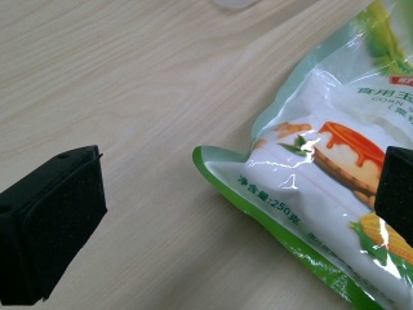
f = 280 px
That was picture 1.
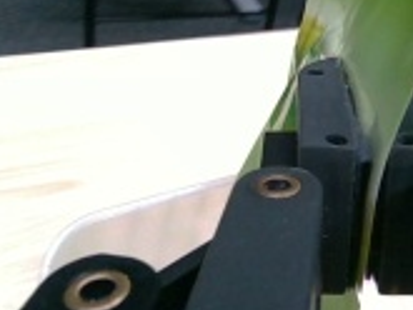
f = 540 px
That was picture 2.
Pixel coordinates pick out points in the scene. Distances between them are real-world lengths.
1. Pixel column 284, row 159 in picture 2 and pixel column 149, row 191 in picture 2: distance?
24.5 cm
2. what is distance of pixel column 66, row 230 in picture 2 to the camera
20.4 cm
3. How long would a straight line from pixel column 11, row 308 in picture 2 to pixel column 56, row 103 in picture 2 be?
13.7 cm
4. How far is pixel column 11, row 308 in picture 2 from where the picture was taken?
27.6 cm
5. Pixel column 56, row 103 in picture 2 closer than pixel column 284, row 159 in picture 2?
No
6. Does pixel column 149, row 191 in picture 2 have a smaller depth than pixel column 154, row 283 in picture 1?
No
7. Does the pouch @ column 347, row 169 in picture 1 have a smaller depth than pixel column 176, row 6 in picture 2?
Yes
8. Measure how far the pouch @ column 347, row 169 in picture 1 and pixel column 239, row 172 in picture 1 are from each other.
5.4 cm
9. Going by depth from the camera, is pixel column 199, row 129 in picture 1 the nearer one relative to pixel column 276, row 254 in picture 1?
No
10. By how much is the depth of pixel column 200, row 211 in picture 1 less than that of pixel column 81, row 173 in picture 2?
16.2 cm
